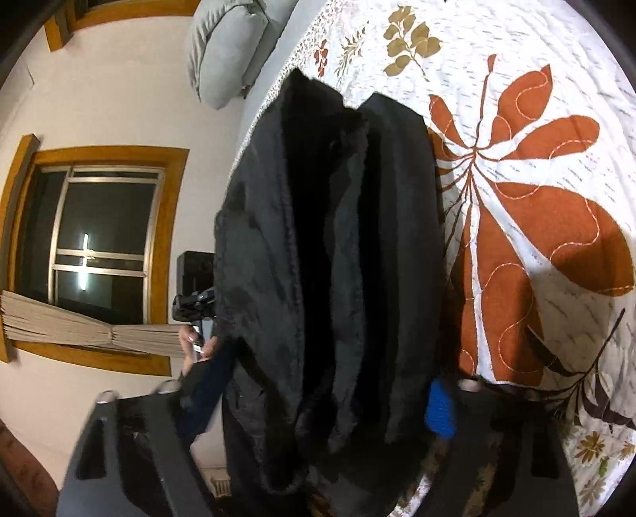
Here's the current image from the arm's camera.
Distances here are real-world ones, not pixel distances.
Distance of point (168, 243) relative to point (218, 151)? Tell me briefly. Roughly 0.81 m in a straight line.
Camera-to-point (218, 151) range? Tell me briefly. It's 1.65 m away.
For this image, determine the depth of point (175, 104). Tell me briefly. 1.44 m from the camera.
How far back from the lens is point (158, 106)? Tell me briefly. Its depth is about 1.36 m.
